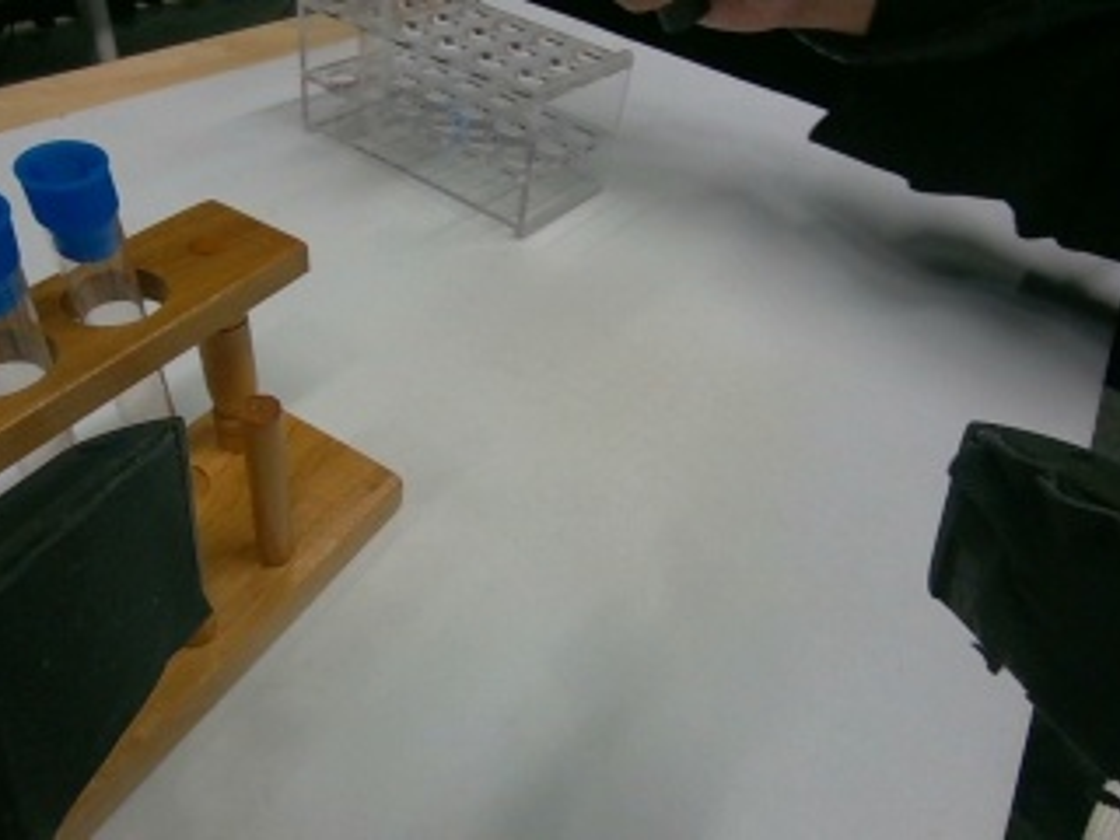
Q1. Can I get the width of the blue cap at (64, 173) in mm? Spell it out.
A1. Fifteen millimetres

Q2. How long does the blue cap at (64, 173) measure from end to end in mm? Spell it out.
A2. Twenty-three millimetres

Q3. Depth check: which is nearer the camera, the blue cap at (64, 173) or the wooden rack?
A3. The blue cap

